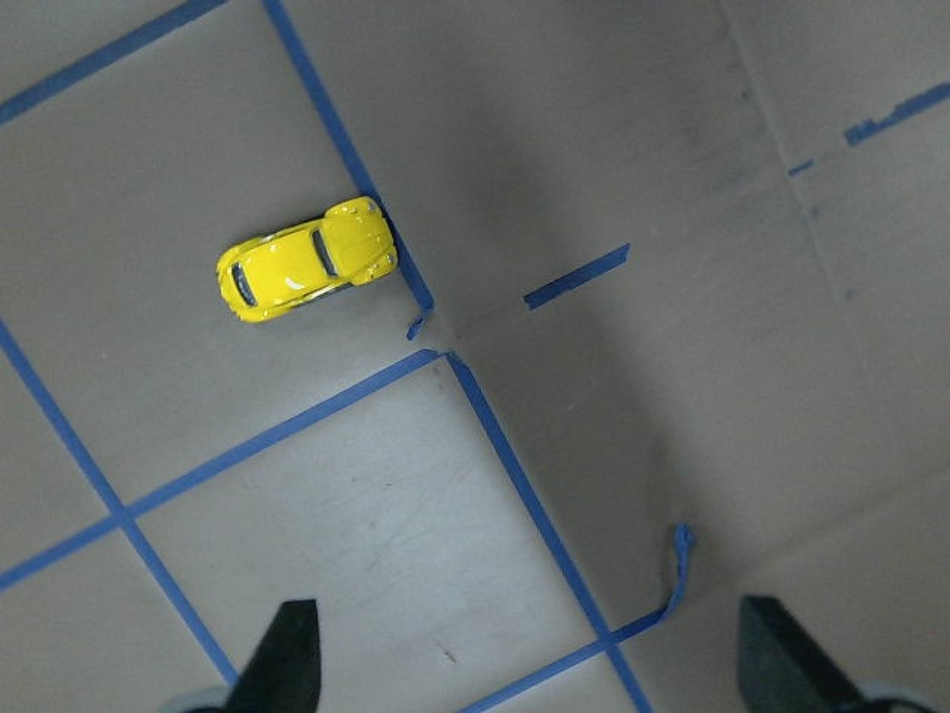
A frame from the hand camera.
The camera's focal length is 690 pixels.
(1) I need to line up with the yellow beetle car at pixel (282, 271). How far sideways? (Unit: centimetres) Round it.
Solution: 12 cm left, more or less.
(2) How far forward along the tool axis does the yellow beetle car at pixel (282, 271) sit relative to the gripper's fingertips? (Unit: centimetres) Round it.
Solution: 24 cm.
